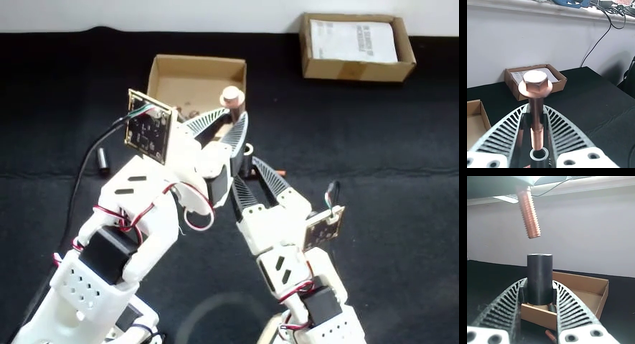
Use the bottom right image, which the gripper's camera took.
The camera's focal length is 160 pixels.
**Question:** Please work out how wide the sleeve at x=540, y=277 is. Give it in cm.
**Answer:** 1.9 centimeters.

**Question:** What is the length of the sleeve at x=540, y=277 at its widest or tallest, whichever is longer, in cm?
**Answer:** 3.8 centimeters.

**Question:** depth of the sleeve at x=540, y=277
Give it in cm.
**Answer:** 11.5 centimeters.

